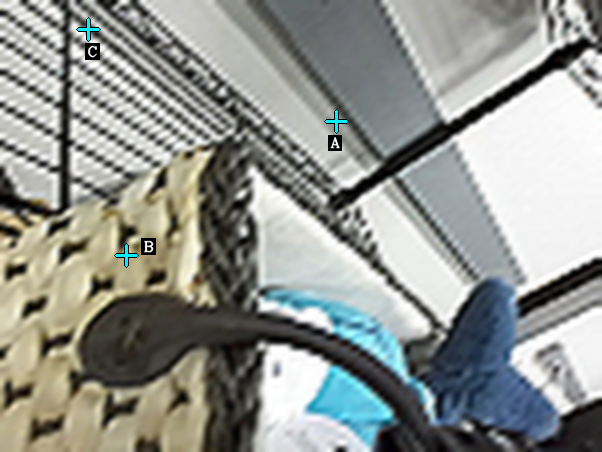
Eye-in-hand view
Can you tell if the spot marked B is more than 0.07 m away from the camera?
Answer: yes
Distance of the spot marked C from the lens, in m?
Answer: 0.395
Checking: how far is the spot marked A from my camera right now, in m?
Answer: 0.590
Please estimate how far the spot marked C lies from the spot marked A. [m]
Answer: 0.289
